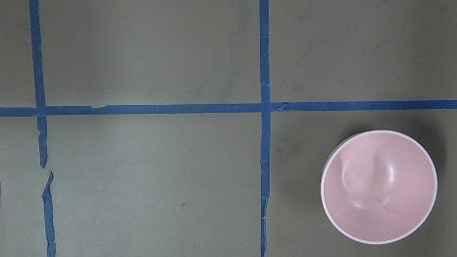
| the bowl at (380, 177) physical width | 11.7 cm |
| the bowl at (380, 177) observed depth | 51.3 cm |
